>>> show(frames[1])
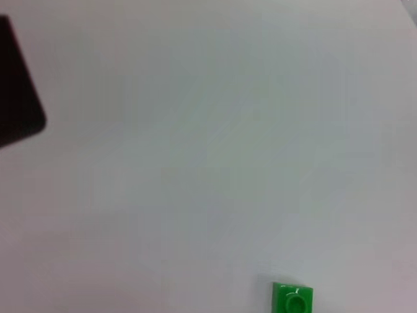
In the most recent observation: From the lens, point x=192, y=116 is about 21 cm away.
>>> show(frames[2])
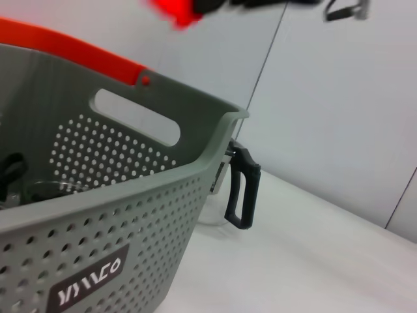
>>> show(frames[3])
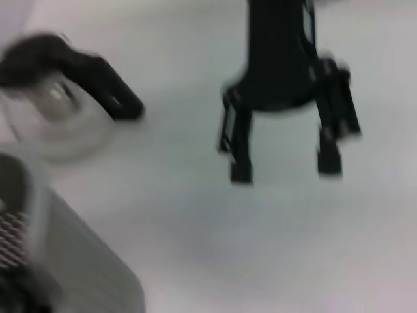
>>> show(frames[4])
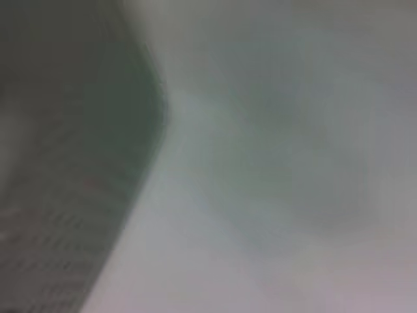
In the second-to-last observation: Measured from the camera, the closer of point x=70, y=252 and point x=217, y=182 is point x=70, y=252.
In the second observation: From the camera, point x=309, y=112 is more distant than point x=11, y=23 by 52 cm.
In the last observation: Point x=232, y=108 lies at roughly 27 cm from the camera.
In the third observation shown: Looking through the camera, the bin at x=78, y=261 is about 23 cm away.
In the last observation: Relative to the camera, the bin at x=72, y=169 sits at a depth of 15 cm.
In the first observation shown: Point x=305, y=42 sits 22 cm from the camera.
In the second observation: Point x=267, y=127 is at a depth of 95 cm.
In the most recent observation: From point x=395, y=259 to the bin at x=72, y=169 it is 20 cm.
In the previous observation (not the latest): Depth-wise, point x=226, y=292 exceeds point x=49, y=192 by 14 cm.
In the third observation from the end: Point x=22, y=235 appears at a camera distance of 15 cm.
